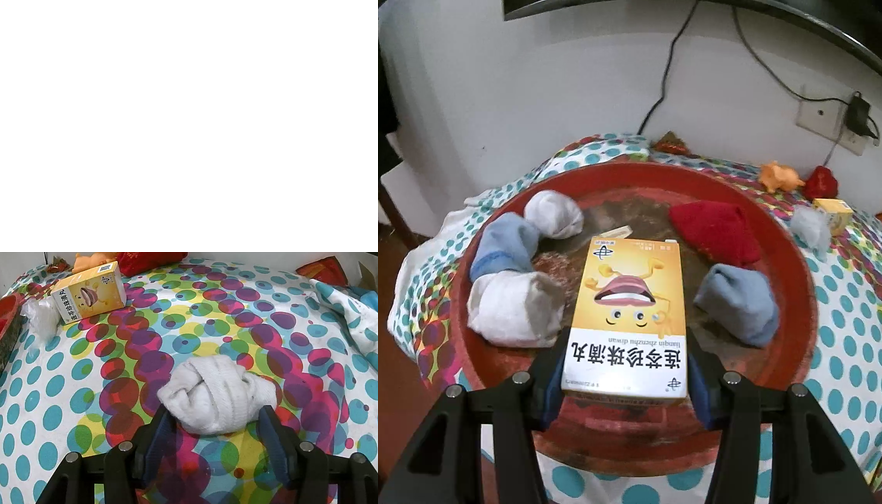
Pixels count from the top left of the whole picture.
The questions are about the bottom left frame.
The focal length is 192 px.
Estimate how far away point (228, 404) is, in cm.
10.3
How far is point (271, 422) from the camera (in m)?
0.09
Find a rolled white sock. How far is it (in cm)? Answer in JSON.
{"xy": [216, 394], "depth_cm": 10.5}
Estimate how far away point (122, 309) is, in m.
0.20
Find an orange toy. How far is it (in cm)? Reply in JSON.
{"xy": [92, 260], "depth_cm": 22.1}
